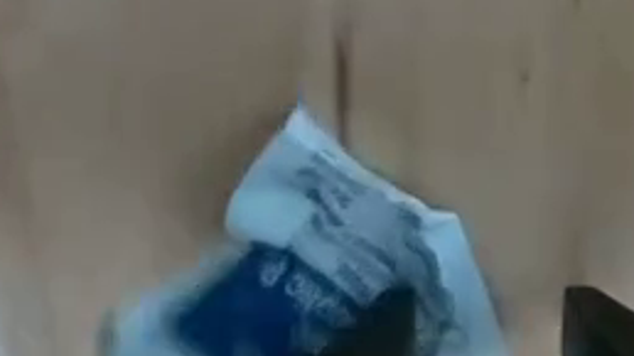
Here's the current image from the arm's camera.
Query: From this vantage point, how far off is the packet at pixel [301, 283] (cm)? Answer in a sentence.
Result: The image puts the packet at pixel [301, 283] at a depth of 10.8 centimeters.
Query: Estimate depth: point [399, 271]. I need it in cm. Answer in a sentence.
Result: The distance from the camera to point [399, 271] is 10.5 centimeters.
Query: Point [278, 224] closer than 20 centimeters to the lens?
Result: yep
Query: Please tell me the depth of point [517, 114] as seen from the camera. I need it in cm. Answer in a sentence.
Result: Looking through the camera, point [517, 114] is about 9.5 centimeters away.
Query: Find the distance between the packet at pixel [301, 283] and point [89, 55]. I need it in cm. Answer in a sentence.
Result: The straight-line distance between the packet at pixel [301, 283] and point [89, 55] is 3.8 centimeters.
